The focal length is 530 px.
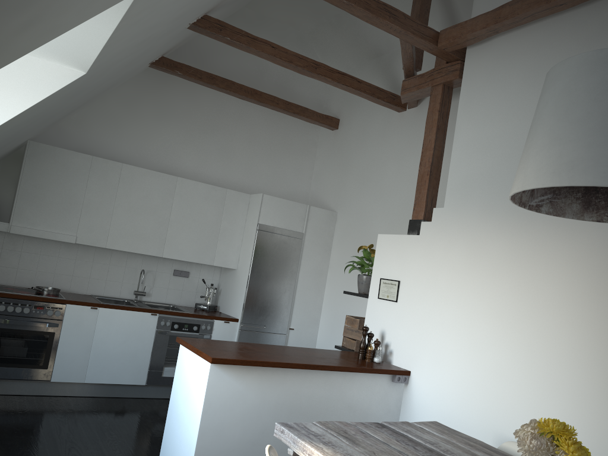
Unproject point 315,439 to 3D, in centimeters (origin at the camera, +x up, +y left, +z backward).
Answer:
(-97, -5, -243)

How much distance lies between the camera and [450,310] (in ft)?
12.8

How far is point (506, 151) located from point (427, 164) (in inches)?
32.0

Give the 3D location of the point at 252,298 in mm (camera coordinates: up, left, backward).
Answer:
(-803, 588, -5956)

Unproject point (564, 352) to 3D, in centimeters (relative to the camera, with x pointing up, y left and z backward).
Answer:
(-74, -154, -311)

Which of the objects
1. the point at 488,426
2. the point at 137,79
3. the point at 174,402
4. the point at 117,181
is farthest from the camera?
the point at 137,79

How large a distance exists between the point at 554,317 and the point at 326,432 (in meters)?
1.62

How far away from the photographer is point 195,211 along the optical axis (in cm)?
593

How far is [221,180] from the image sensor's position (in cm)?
658

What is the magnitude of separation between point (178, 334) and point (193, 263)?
1.13 metres

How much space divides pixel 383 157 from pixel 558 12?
2726mm

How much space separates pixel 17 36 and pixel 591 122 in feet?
6.31

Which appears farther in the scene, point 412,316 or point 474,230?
point 412,316

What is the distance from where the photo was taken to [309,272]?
20.9 ft

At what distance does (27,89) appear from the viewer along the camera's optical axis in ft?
10.8

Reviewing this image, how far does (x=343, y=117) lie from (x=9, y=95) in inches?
172

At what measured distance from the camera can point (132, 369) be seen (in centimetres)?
531

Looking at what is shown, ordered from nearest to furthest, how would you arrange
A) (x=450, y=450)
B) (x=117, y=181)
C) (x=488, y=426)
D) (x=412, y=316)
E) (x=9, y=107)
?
1. (x=450, y=450)
2. (x=9, y=107)
3. (x=488, y=426)
4. (x=412, y=316)
5. (x=117, y=181)

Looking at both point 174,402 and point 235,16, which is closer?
point 174,402

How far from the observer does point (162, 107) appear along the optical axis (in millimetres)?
6204

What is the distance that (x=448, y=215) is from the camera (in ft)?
13.5

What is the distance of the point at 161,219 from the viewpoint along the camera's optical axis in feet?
18.8

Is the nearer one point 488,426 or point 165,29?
point 488,426
